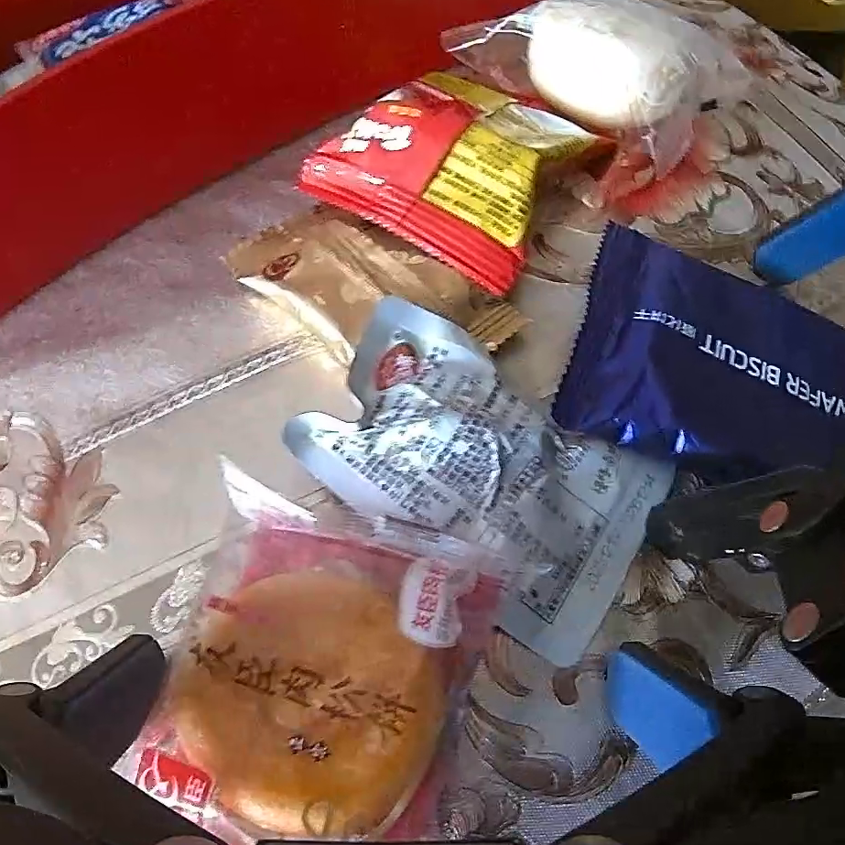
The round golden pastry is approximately 0.05 meters in width.
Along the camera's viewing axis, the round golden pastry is 0.12 meters out.
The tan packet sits 0.19 meters from the camera.
